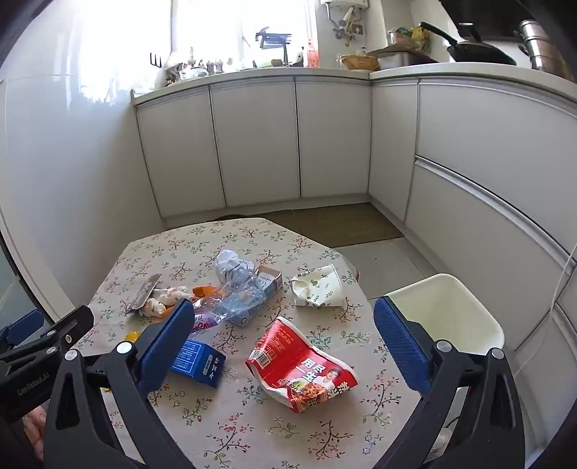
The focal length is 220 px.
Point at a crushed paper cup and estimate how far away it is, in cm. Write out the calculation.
Pixel: (319, 287)
Endpoints: (293, 294), (341, 284)
Size in pixels = sqrt((341 - 293)**2 + (294 - 284)**2) = 49 px
True size ~ 8.1 cm
Distance from the camera = focal length * true size / size in pixels = 220 * 8.1 / 49 = 36.4 cm
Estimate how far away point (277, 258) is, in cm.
49.0
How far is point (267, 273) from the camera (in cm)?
40.0
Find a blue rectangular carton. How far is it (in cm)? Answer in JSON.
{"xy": [197, 360], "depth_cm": 24.8}
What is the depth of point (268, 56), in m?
1.046
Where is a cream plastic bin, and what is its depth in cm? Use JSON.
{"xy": [437, 302], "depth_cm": 40.0}
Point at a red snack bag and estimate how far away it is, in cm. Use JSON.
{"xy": [297, 373], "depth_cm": 23.9}
